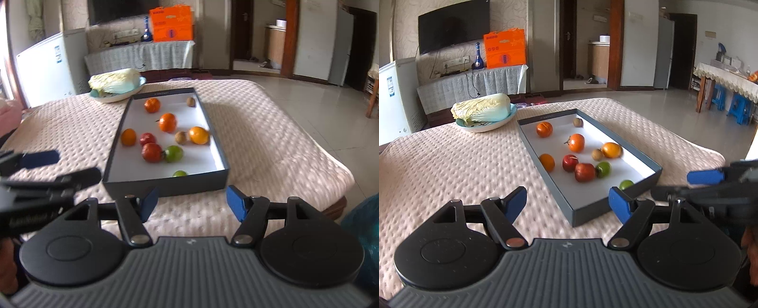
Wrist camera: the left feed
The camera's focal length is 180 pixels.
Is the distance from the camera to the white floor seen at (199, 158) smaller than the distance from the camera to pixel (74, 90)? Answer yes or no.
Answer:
yes
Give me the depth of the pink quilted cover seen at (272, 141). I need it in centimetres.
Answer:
approximately 33.4 cm
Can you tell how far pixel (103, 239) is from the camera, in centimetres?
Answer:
approximately 5.1 cm
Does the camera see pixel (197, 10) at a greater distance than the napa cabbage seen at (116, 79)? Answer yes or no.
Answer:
yes
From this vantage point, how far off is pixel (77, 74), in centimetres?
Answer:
approximately 159.4 cm
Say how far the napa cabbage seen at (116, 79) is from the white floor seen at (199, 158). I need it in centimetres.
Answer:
approximately 40.2 cm
